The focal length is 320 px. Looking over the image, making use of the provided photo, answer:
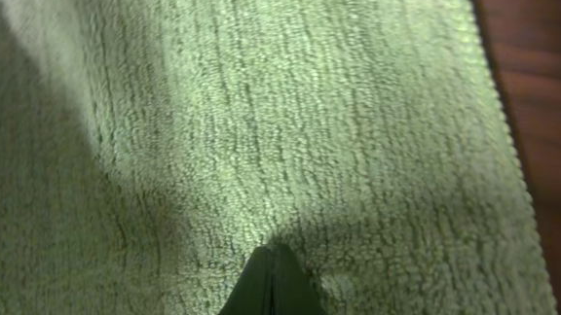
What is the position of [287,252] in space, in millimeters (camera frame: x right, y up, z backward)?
(2, -26, -88)

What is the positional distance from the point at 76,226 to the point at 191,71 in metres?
0.069

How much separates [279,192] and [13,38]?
4.88 inches

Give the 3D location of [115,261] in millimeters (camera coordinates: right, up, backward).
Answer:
(-56, -35, -105)

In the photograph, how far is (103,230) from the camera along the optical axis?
10.7 cm

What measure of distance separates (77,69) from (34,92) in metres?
0.022

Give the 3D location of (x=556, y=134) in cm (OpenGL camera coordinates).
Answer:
(6.8, 0.6, -8.0)

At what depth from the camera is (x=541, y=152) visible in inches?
3.16

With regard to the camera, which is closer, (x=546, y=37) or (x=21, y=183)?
(x=546, y=37)

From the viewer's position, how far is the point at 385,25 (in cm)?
9.1

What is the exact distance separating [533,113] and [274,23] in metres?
0.074

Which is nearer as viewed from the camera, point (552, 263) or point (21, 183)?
point (552, 263)

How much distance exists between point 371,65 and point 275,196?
0.154 ft

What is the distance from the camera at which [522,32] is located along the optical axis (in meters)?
0.083

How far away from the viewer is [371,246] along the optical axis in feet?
0.286

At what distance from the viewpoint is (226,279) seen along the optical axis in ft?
0.314

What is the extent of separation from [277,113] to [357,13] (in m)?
0.037

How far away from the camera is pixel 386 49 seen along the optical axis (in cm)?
9.0

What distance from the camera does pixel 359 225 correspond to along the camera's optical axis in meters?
0.088

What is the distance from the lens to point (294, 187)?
9.3cm

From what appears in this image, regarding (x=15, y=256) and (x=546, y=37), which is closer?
(x=546, y=37)
